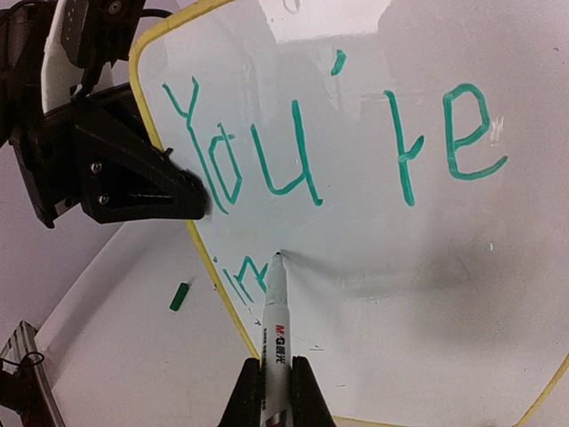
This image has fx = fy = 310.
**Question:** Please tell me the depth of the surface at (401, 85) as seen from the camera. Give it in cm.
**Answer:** 8.6 cm, roughly.

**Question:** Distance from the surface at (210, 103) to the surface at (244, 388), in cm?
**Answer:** The distance is about 10.3 cm.

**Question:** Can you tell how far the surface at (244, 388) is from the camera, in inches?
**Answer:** Looks like 2.8 in.

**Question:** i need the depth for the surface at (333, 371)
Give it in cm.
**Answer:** It's roughly 18.5 cm from the lens.

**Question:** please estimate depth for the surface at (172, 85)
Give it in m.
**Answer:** Its depth is about 0.118 m.

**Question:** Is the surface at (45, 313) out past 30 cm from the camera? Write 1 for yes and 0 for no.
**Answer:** 1

